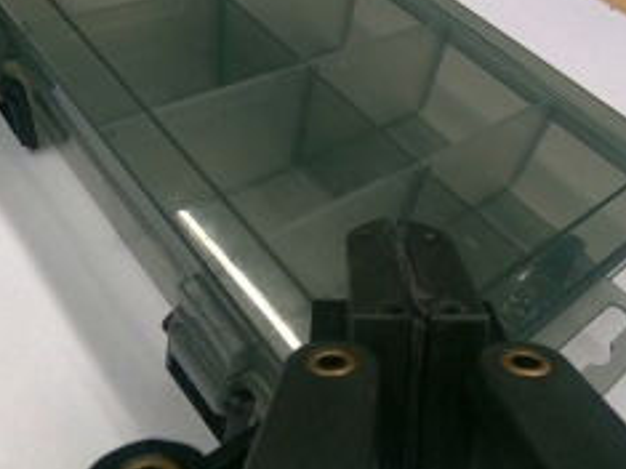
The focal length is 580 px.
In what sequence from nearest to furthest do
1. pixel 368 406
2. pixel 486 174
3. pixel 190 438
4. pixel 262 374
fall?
1. pixel 368 406
2. pixel 262 374
3. pixel 190 438
4. pixel 486 174

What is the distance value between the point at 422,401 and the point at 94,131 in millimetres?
101

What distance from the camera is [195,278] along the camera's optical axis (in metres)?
0.113

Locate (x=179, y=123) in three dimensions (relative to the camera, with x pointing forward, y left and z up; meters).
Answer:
(0.155, 0.035, 0.029)

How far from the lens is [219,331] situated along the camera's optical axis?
0.103m

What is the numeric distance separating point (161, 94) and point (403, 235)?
0.423 feet

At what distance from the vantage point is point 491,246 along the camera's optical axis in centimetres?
12.5

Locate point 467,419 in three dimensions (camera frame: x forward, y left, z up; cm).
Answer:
(7.5, -2.0, -2.4)

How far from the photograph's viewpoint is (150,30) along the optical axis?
18.6 centimetres

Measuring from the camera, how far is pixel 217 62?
210 mm

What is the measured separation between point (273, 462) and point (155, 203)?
0.265 ft

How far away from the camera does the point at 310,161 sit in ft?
0.637

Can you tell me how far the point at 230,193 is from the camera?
188 mm

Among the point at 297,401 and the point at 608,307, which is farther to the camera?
the point at 608,307

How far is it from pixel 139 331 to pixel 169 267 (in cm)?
2.8

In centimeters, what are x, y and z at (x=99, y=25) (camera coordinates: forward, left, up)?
(17.6, 6.3, 6.3)

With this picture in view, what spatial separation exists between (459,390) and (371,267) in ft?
0.078

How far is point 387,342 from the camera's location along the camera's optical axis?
3.08 inches

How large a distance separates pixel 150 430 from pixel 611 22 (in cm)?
31.9

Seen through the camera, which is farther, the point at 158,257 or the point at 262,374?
the point at 158,257

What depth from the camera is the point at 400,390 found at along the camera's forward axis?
0.078 m

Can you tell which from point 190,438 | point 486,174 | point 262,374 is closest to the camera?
point 262,374

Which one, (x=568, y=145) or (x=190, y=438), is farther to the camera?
(x=568, y=145)
